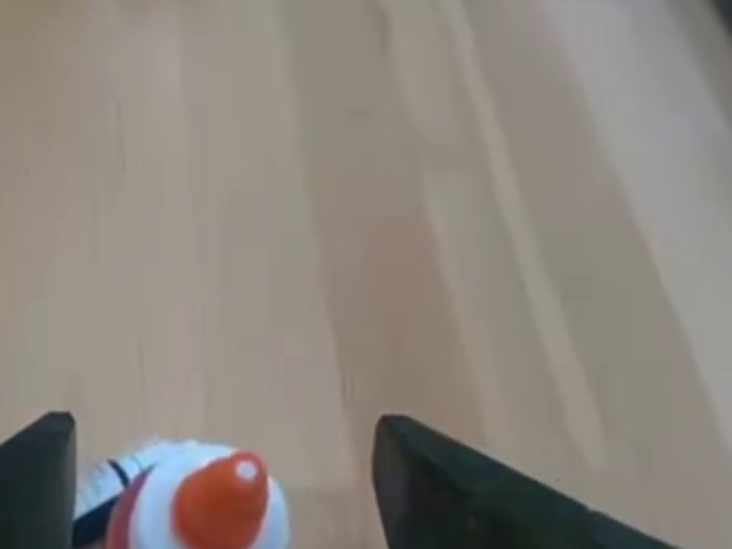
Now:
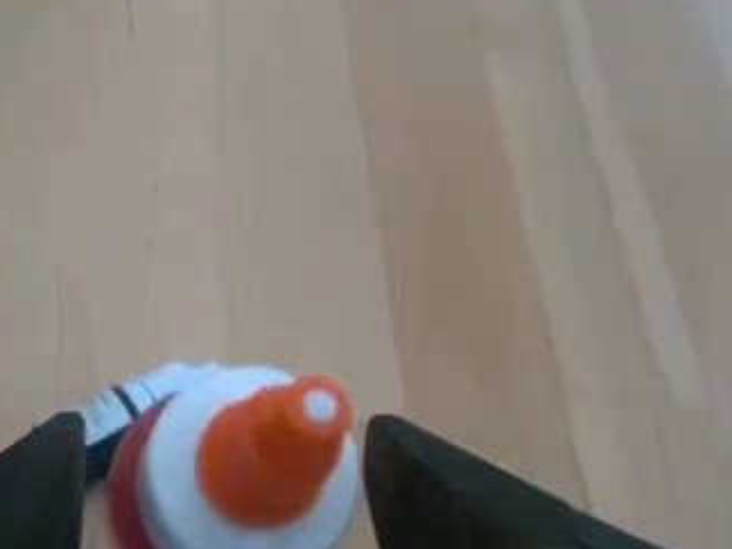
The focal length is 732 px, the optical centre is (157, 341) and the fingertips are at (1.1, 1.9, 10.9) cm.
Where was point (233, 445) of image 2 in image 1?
[198, 497]
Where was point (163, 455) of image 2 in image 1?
[148, 507]
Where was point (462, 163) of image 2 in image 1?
[400, 267]
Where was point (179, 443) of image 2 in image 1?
[160, 498]
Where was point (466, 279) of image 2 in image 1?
[405, 366]
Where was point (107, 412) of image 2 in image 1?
[104, 482]
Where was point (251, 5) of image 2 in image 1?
[223, 133]
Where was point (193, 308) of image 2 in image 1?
[172, 393]
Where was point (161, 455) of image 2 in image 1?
[147, 508]
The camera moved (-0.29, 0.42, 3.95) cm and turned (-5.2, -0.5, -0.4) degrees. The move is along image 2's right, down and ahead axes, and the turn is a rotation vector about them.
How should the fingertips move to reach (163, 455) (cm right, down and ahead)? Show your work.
Same point in image 1: (148, 507)
Lens distortion: small, but the point shifts too little to triangulate reliably
Depth ≈ 9.1 cm
Right of the camera = (x − centre x) × depth ÷ focal length = (163 − 157) × 9.1 ÷ 732 = 0.1 cm
Down from the camera = (y − centre y) × depth ÷ focal length = (455 − 341) × 9.1 ÷ 732 = 1.4 cm
Offset = (right, down, depth) − fingertips = (0.1, 1.4, 9.1) − (1.1, 1.9, 10.9) = (-1.0, -0.5, -1.8) cm
If I closed now, would that point be between the fingertips? maybe
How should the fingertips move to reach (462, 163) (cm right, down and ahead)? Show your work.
Same point in image 1: (400, 267)
Lens distortion: small
Without the rotation = (400, 267) rotated by (5.2, 0.5, 0.4) degrees = (411, 201)
Disparity in x = 411 − 462 = -51 px
Pixels from centre = 411 − 157 = 254 px
Depth = (focal length × move right − pixels from centre × move ahead) ÷ disparity = (732 × (-0.29) − 254 × 3.95) ÷ (-51) = (-212.28 − 1003.3) ÷ (-51) = -1215.58 ÷ (-51) = 23.8 cm
Right of the camera = (x − centre x) × depth ÷ focal length = (462 − 157) × 23.8 ÷ 732 = 9.9 cm
Down from the camera = (y − centre y) × depth ÷ focal length = (163 − 341) × 23.8 ÷ 732 = -5.8 cm
Offset = (right, down, depth) − fingertips = (9.9, -5.8, 23.8) − (1.1, 1.9, 10.9) = (8.8, -7.7, 12.9) cm
If I closed now, would that point be between the fingertips? no
